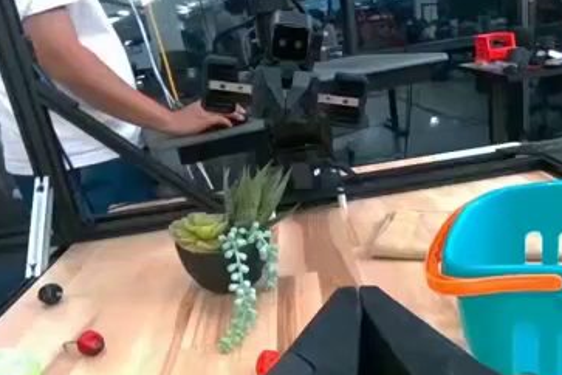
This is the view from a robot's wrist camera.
(1) Exercise: find the lateral displacement from the fingertips to the light-green fruit seen at (3, 369).
Solution: Left 10.0 inches.
(2) How far is it, along the gripper's heading, from the fingertips to the light-green fruit seen at (3, 369)?
Solution: 8.9 inches.
(3) Wrist camera view: which way, up or down, to aim the gripper at the light-green fruit seen at (3, 369)?
Solution: Down.
